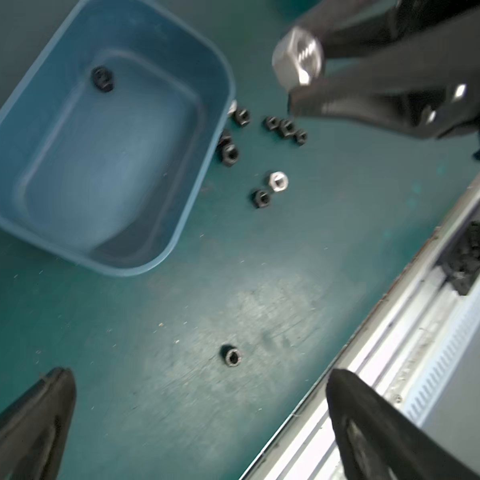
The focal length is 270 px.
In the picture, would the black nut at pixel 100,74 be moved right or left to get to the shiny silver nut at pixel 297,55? right
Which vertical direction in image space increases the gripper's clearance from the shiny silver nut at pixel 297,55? down
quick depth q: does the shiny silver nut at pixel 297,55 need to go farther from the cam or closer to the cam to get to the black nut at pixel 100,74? farther
